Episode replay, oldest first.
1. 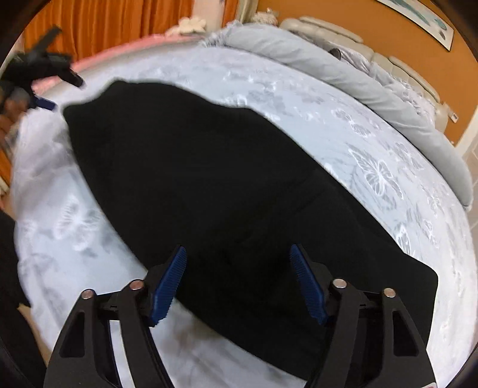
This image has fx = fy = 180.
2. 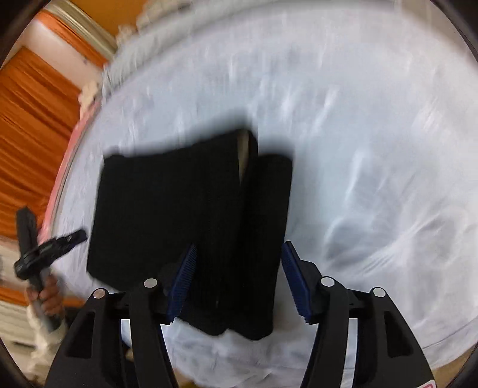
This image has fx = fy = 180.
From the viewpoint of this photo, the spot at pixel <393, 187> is 127mm away.
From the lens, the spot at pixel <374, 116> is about 153mm away.
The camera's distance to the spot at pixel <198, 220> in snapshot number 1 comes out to 142mm.
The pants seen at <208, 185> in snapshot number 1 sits 163mm from the camera.
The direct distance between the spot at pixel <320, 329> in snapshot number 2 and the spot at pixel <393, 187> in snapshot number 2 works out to 147mm.
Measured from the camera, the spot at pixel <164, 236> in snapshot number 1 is 133mm away.
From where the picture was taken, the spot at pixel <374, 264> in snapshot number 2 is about 115mm away.
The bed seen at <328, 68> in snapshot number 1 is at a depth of 639mm.
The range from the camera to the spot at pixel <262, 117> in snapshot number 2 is 218mm.
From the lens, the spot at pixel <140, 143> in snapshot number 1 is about 183mm away.
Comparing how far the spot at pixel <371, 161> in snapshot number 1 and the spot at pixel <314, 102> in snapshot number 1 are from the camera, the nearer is the spot at pixel <371, 161> in snapshot number 1.
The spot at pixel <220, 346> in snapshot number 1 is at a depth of 100mm.
